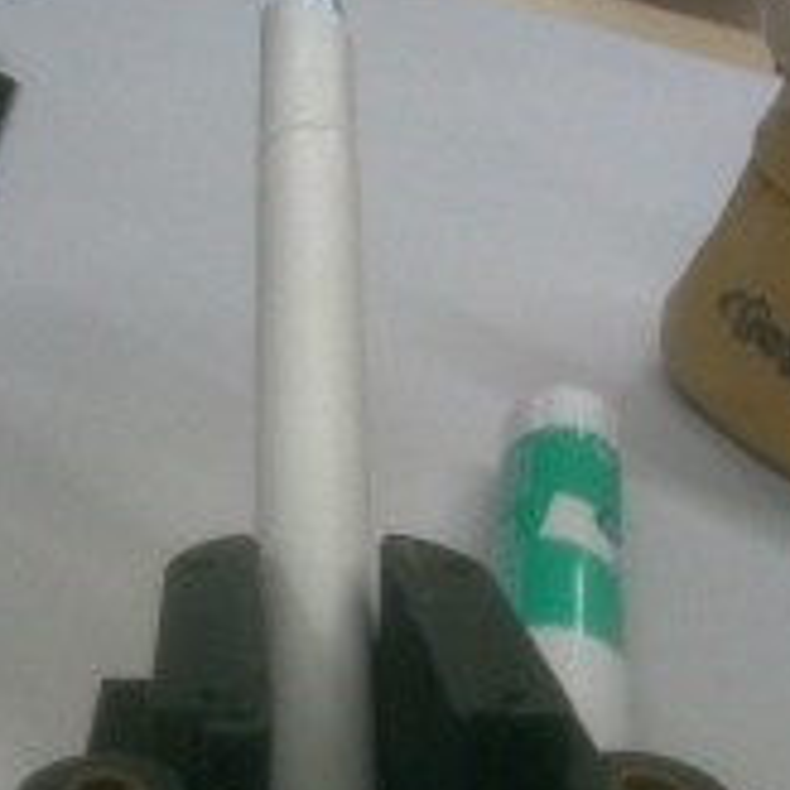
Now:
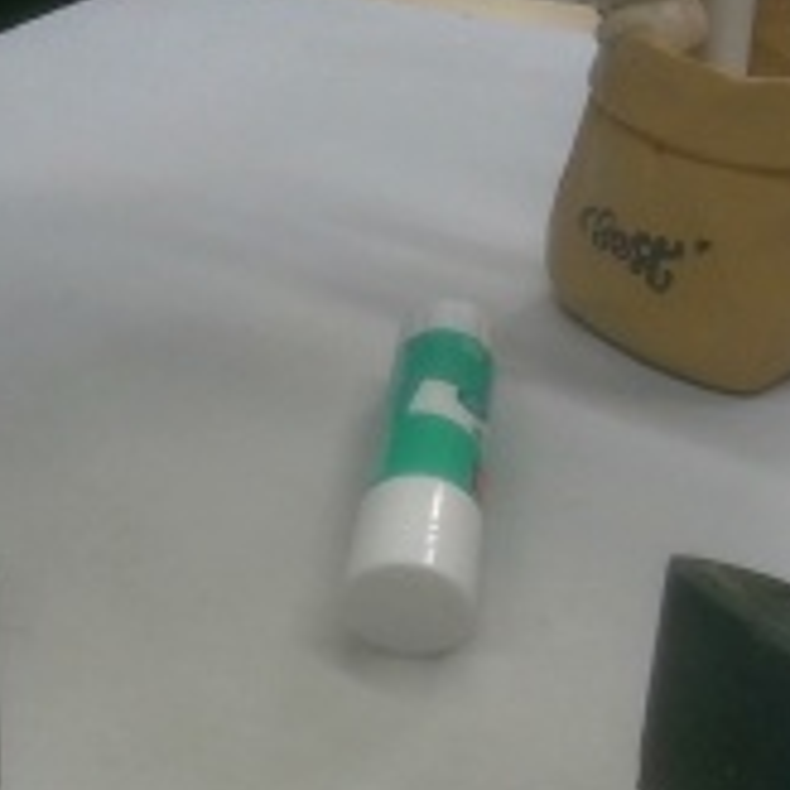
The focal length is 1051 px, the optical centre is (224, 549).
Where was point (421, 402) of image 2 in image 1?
[553, 524]
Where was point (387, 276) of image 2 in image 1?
[472, 329]
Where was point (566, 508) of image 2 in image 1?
[697, 648]
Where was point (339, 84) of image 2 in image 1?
[401, 82]
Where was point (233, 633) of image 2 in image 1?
hidden
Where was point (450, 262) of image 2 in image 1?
[541, 317]
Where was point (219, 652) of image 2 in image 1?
out of view
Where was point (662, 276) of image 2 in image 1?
out of view
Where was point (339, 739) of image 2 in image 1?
out of view
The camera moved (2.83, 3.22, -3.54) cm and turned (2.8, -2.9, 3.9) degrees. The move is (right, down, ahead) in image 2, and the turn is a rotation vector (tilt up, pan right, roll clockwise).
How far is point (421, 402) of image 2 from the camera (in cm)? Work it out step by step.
Match in image 1: (553, 524)
Lens distortion: small
Corrected for the turn = (553, 524) rotated by (-2.8, 2.9, -3.9) degrees = (611, 551)
Disparity in x = 611 - 421 = 190 px
Pixels from centre = 611 - 224 = 387 px
Depth = (focal length · move right - pixels from centre · move ahead) / disparity = (1051 · 2.83 - 387 · (-3.54)) / 190 = (2974.33 - (-1369.98)) / 190 = 4344.31 / 190 = 22.9 cm
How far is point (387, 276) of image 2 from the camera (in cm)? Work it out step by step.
Match in image 1: (472, 329)
Lens distortion: small
Corrected for the turn = (472, 329) rotated by (-2.8, 2.9, -3.9) degrees = (512, 361)
Disparity in x = 512 - 387 = 125 px
Pixels from centre = 512 - 224 = 288 px
Depth = (focal length · move right - pixels from centre · move ahead) / disparity = (1051 · 2.83 - 288 · (-3.54)) / 125 = (2974.33 - (-1019.52)) / 125 = 3993.85 / 125 = 32.0 cm
